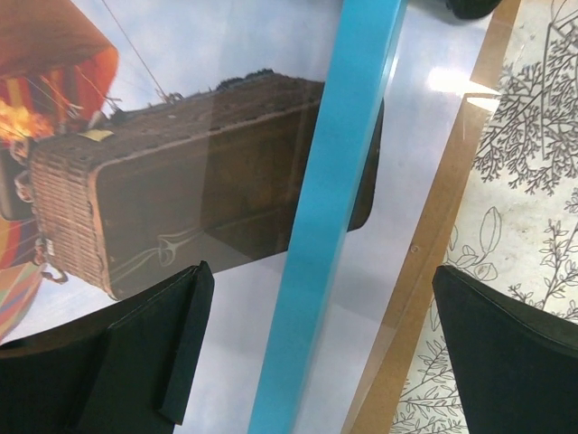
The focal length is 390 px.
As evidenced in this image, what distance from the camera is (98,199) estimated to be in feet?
0.727

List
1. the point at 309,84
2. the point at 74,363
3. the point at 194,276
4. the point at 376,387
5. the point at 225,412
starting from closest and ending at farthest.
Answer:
1. the point at 74,363
2. the point at 194,276
3. the point at 309,84
4. the point at 376,387
5. the point at 225,412

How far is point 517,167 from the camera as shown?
5.88 inches

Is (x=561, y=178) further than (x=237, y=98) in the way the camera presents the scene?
No

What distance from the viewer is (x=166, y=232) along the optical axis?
211mm

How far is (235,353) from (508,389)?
0.516ft

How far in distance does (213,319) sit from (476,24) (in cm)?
18.6

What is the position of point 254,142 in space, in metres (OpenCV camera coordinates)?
(-0.015, -0.034, 0.182)

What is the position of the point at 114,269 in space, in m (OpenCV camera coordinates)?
(-0.098, 0.030, 0.230)

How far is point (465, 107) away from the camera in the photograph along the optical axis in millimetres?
150

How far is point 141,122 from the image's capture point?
0.201 metres

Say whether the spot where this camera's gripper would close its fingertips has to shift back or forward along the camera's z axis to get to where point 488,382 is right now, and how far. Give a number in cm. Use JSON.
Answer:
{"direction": "back", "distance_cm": 5.4}

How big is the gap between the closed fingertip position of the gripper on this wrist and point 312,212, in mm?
23

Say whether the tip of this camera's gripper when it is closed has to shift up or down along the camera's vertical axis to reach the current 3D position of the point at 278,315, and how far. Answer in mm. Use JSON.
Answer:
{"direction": "down", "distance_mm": 23}

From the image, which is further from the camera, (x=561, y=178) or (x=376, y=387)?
(x=376, y=387)

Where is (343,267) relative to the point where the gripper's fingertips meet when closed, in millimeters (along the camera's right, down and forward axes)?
(13, 3, 33)

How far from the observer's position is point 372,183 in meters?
0.167

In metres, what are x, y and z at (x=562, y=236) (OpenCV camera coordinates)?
(0.113, 0.008, 0.149)

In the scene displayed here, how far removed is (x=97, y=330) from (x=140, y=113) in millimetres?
140

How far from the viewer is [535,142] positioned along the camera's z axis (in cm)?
14.5

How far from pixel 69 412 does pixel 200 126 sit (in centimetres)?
14.1

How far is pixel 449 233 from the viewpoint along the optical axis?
164 mm

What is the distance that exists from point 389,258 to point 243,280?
0.248 feet

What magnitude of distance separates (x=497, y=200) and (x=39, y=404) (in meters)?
0.160

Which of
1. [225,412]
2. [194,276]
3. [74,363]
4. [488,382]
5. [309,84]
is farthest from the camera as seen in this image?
[225,412]

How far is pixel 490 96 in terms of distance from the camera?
146 mm
